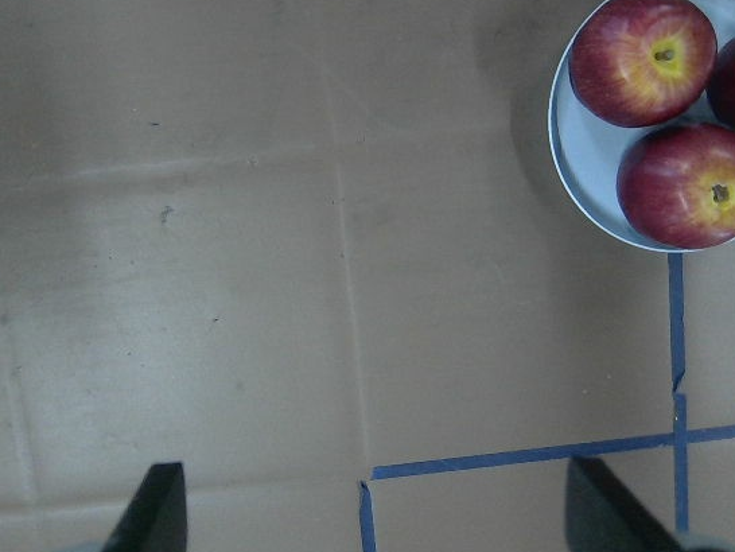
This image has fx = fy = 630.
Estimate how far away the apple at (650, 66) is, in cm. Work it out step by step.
Actual size ~ 7.7 cm
Edge pixels: (595, 11), (689, 105)
Size in the image = sqrt((689 - 595)**2 + (105 - 11)**2) = 133 px
Distance = focal length * actual size / size in the image = 630 * 7.7 / 133 = 36.5 cm
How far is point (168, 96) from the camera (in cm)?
41.8
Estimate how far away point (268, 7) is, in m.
0.41
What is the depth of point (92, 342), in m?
0.44
